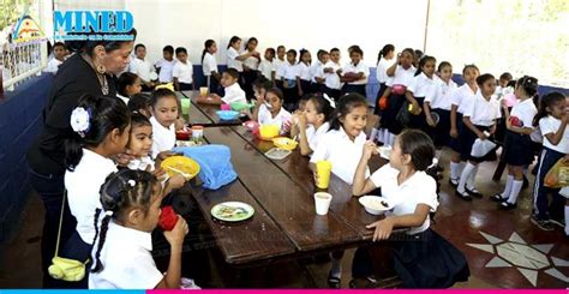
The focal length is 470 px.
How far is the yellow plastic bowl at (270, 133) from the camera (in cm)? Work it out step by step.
Edge pixels: (258, 130), (280, 130)
Physical size ≈ 15.4 cm
Size in pixels = 280 − 258 = 22 px
Depth = focal length × physical size ÷ size in pixels = 470 × 15.4 ÷ 22 = 329.0 cm
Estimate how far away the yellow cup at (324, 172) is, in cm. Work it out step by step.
Edge pixels: (323, 160), (323, 189)
Physical size ≈ 14.4 cm
Size in pixels = 189 − 160 = 29 px
Depth = focal length × physical size ÷ size in pixels = 470 × 14.4 ÷ 29 = 233.4 cm
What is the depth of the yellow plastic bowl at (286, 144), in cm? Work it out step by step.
Edge pixels: (272, 140), (297, 145)
Physical size ≈ 16.7 cm
Size in pixels = √((297 − 272)² + (145 − 140)²) = 25 px
Depth = focal length × physical size ÷ size in pixels = 470 × 16.7 ÷ 25 = 314.0 cm
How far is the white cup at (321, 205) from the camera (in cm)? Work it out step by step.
Edge pixels: (322, 191), (322, 215)
Physical size ≈ 10.2 cm
Size in pixels = 215 − 191 = 24 px
Depth = focal length × physical size ÷ size in pixels = 470 × 10.2 ÷ 24 = 199.8 cm
